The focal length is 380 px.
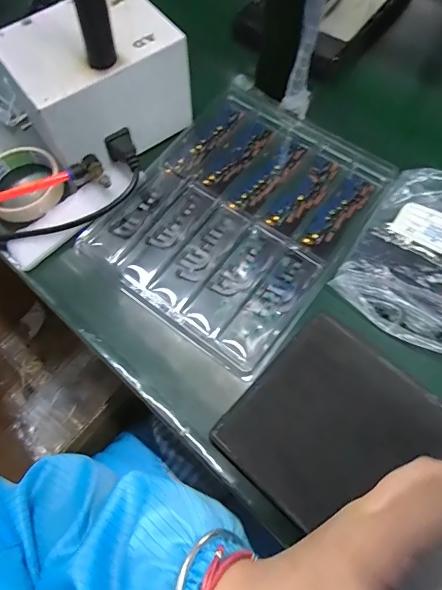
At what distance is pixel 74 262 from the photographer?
387 mm

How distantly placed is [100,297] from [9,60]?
25.6cm

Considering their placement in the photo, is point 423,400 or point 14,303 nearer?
point 423,400

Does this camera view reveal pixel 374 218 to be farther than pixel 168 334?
Yes

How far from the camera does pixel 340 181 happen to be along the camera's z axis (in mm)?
421

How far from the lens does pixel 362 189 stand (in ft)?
1.362

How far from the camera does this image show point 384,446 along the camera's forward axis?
0.319 metres

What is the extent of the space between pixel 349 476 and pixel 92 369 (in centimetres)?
61.1

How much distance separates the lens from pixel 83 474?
27.9cm

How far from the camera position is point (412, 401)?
32.0 cm

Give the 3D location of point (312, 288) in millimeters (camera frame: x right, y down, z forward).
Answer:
(85, -6, 365)

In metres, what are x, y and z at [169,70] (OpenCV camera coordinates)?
(-0.052, -0.223, 0.383)

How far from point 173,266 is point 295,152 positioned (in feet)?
0.639

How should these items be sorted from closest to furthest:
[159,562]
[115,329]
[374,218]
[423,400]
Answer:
[159,562] → [423,400] → [115,329] → [374,218]

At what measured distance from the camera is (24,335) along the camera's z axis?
89.1cm

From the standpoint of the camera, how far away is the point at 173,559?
0.200 meters

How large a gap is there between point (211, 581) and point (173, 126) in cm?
42.0

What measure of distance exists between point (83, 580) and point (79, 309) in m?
0.231

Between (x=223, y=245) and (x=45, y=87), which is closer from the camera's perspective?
(x=223, y=245)

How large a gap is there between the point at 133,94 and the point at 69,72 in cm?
13.4

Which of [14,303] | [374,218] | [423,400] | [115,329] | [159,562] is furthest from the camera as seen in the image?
[14,303]

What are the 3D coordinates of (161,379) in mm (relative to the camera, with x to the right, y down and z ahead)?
(-54, 76, 337)

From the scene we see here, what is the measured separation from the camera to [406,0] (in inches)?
22.28
